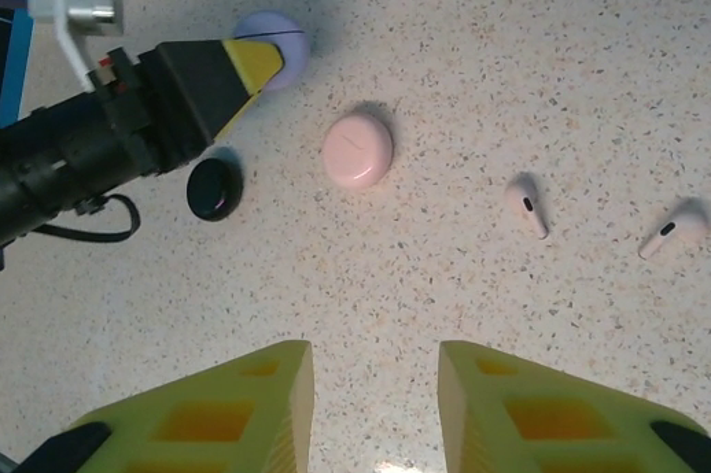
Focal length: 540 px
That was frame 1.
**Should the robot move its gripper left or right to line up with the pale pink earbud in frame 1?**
right

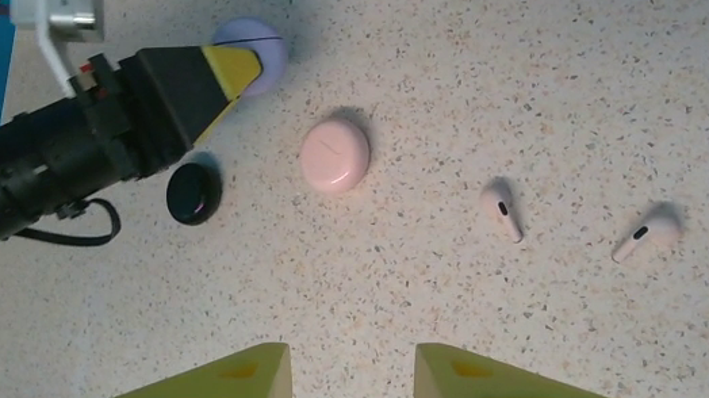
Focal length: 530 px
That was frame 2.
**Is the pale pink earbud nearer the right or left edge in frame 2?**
right

